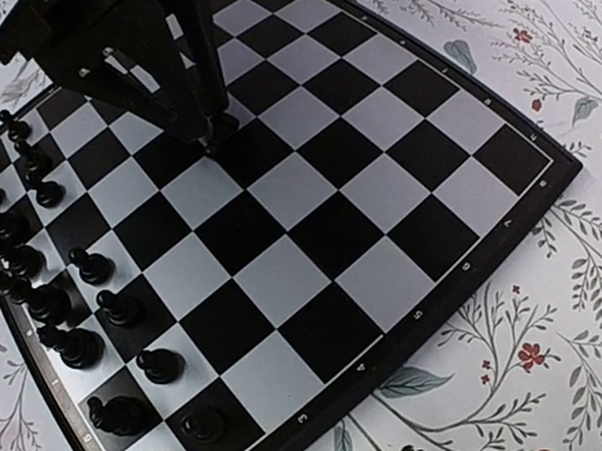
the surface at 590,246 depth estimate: 21.3 centimetres
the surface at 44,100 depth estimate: 27.5 centimetres
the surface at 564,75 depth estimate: 26.3 centimetres
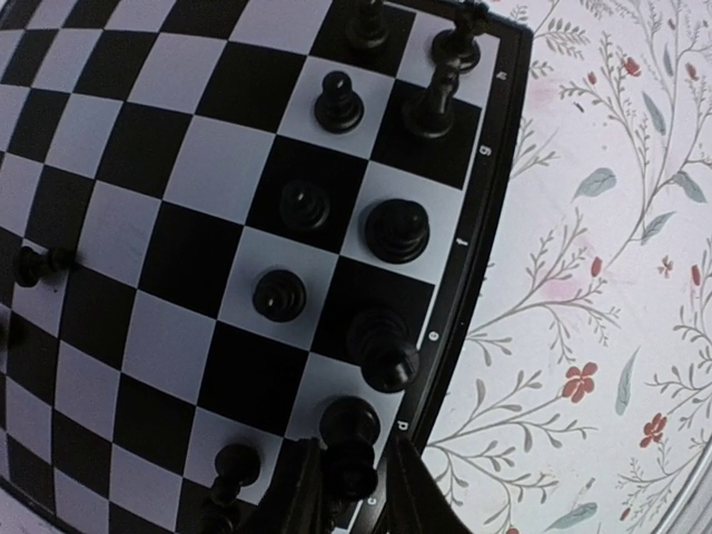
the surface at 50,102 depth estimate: 11.7 centimetres
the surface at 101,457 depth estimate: 11.5 centimetres
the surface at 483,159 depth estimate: 11.8 centimetres
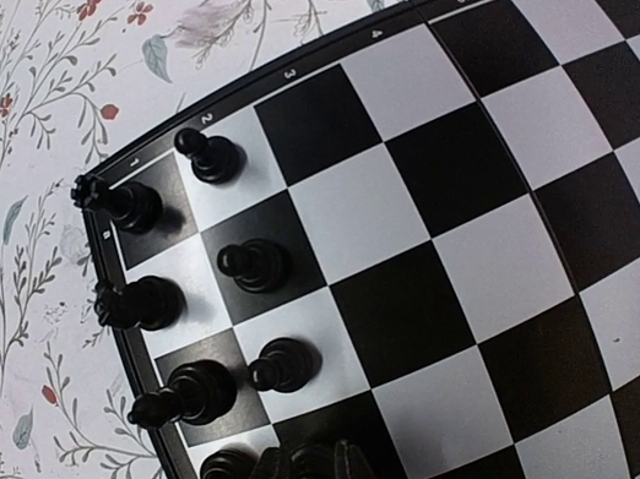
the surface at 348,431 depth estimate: 11.0 centimetres
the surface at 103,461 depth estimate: 14.4 centimetres
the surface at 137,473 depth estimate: 14.0 centimetres
